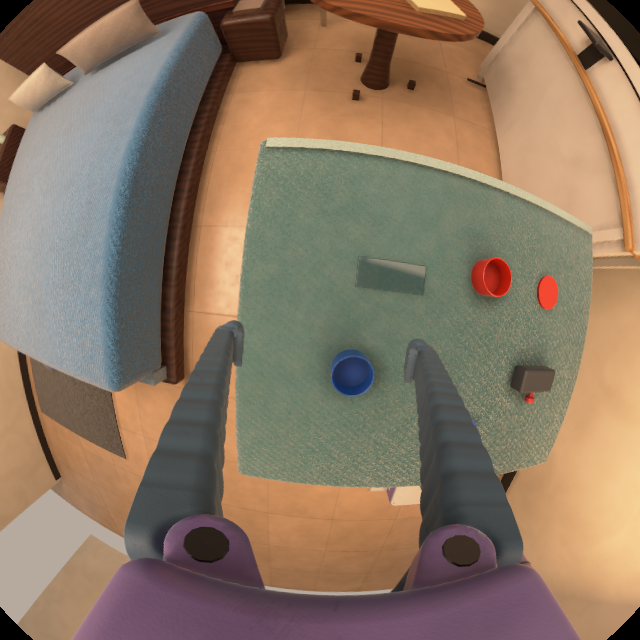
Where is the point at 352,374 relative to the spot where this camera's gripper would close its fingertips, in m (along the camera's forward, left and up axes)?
(0.208, -0.059, -0.074)

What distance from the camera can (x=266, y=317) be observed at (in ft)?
1.639

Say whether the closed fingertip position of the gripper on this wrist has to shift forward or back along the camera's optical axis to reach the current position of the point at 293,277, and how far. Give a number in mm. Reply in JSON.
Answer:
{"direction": "forward", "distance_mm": 188}

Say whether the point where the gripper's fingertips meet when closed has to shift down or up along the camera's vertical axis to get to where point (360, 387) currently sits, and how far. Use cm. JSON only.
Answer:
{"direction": "down", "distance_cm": 9.8}

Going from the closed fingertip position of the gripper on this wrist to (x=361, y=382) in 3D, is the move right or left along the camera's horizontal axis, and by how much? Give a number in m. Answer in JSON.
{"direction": "right", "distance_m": 0.078}

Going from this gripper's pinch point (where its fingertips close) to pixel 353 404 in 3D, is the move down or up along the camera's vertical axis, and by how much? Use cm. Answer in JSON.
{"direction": "down", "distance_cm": 14.2}

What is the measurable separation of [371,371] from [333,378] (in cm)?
7.6

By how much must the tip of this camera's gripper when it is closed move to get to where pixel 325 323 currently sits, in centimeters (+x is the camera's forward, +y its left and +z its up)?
(19.8, -0.5, 2.8)

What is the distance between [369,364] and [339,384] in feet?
0.242

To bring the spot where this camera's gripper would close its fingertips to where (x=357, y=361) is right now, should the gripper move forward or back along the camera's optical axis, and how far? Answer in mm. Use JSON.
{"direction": "forward", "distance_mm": 204}

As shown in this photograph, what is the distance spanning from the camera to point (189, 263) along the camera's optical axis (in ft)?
3.995

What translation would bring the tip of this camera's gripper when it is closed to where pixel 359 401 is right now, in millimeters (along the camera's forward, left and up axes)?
(218, -76, -136)

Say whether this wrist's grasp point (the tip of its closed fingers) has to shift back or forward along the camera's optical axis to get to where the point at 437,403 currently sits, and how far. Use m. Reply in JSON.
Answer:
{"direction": "back", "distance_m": 0.173}

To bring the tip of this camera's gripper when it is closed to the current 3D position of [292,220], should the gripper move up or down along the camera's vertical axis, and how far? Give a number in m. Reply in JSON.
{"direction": "up", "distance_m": 0.228}

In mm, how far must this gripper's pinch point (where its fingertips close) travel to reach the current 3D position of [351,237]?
267

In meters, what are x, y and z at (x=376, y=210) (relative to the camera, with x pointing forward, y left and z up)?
(0.470, -0.111, 0.215)

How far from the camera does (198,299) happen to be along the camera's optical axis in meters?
1.241

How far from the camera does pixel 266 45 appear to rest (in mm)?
884

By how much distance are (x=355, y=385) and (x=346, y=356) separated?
0.088 meters

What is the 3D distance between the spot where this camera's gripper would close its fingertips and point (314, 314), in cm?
20.2
